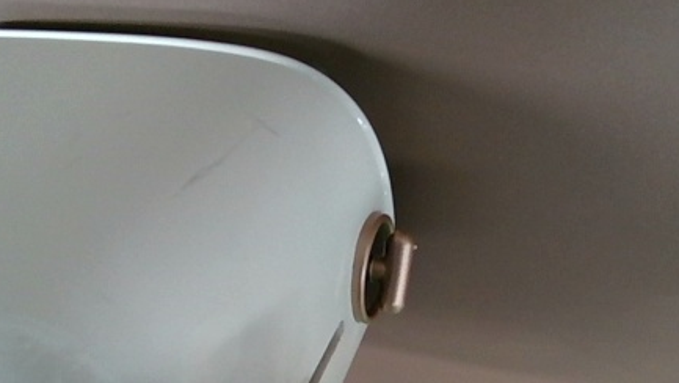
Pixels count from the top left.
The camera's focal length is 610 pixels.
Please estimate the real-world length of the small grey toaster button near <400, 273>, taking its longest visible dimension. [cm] 3.8 cm
